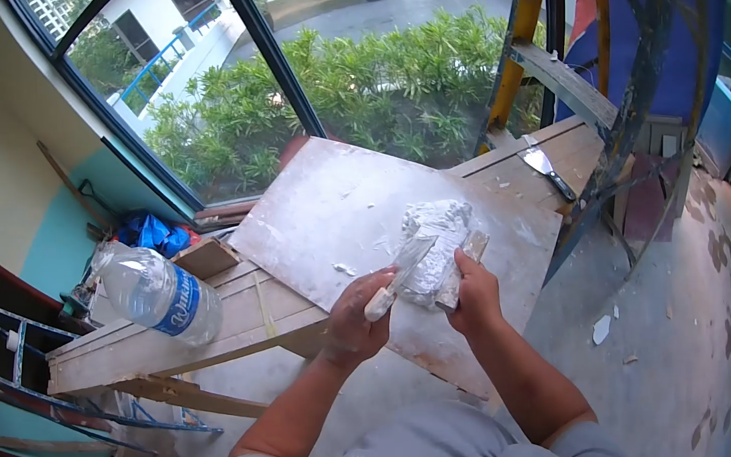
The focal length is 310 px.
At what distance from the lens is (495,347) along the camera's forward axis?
14.00 inches

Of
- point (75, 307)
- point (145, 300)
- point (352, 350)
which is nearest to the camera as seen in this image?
point (352, 350)

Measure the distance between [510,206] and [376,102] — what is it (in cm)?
139.4

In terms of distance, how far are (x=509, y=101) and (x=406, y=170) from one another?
40.9 cm

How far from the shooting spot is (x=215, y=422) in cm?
135.8

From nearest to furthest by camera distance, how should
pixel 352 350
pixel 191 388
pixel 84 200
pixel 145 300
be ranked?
1. pixel 352 350
2. pixel 145 300
3. pixel 191 388
4. pixel 84 200

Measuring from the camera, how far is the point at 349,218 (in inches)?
29.38

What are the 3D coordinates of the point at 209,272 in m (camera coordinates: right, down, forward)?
(-0.405, 0.115, 0.729)

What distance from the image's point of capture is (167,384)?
69.5 centimetres

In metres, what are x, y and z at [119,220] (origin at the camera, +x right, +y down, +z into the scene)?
(-1.738, -0.061, 1.690)

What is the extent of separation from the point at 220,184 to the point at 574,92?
2288 millimetres

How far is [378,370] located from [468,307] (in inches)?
43.62

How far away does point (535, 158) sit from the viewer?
2.304 ft

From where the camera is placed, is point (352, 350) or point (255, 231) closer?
point (352, 350)

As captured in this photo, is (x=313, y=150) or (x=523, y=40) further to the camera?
(x=313, y=150)

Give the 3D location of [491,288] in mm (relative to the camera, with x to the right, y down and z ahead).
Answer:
(170, 80, 385)

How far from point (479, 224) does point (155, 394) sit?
3.410 ft

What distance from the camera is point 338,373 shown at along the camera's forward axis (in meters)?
0.391

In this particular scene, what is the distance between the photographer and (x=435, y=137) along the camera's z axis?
1.812m

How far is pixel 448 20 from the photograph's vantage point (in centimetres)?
174.8

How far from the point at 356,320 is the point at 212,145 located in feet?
7.078

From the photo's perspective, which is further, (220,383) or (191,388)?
(220,383)

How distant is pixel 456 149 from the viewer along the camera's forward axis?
175.4 cm
